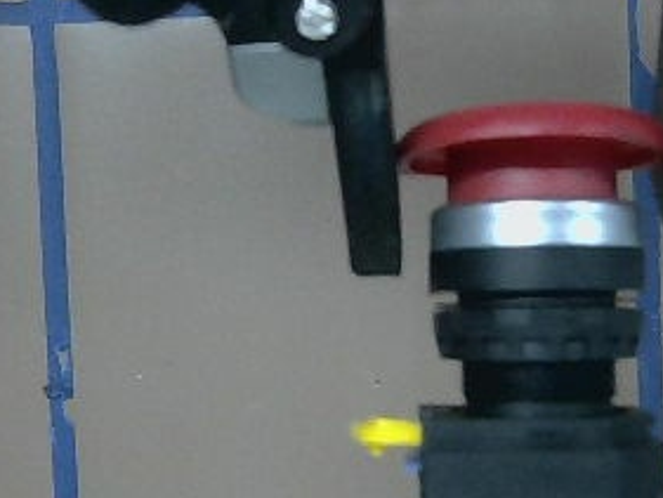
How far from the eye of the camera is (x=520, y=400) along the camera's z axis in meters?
0.170

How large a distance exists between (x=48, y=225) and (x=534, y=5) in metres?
0.214

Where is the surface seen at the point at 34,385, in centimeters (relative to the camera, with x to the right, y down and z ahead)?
(-12.1, 5.6, 45.4)

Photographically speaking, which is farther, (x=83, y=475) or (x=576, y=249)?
(x=83, y=475)

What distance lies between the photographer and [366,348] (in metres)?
0.441

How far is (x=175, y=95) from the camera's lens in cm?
44.7

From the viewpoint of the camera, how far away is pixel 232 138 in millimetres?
445

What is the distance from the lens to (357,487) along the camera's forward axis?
1.452ft

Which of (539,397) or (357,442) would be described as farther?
(357,442)

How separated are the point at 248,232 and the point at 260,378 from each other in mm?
59

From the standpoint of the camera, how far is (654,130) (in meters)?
0.161

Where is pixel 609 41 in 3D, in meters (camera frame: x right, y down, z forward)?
(0.110, -0.082, 0.430)

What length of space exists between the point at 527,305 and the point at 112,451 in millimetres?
316

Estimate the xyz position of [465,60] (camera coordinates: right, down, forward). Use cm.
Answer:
(5.3, -7.5, 43.6)

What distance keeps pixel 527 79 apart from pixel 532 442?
0.943 feet

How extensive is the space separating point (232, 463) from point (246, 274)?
0.077 meters

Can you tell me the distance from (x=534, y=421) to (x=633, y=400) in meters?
0.280

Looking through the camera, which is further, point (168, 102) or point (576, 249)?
point (168, 102)

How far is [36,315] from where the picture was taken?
0.453 m

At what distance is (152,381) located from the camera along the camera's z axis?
449 millimetres

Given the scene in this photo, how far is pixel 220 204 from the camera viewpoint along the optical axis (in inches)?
17.55
